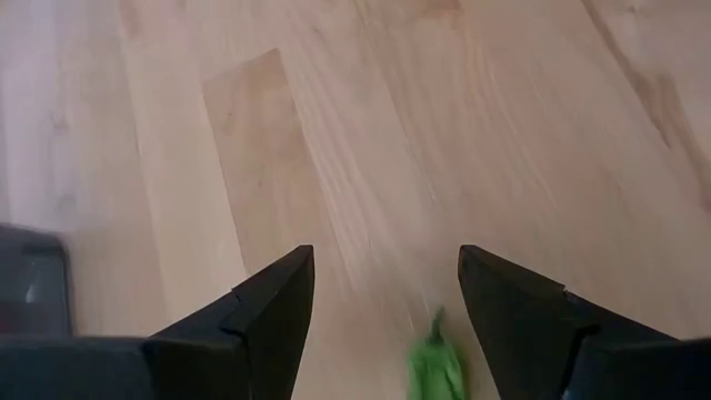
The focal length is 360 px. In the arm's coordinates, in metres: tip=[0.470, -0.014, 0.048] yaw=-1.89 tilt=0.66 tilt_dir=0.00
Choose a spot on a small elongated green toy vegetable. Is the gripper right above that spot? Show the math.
Small elongated green toy vegetable: pixel (433, 360)
Where the gripper would land: (409, 277)
Error right in the image ≈ 0.009 m
Error up in the image ≈ -0.033 m
Image right, in the arm's axes = (cos(yaw), sin(yaw)) = (cos(-1.89), sin(-1.89)) = (-0.314, -0.949)
Image up, in the arm's axes = (-sin(yaw), cos(yaw)) = (0.949, -0.314)
Move = error right * image right + error up * image up = 0.009 * (-0.314, -0.949) + (-0.033) * (0.949, -0.314) = (-0.034, 0.002) m
Goal = tip + move = (0.470, -0.014) + (-0.034, 0.002) = (0.436, -0.012) m
Length of the move = sqrt((-0.034)^2 + 0.002^2) = 0.034 m
Lined up (within 0.02 m)? 0.034 >= 0.02, so no
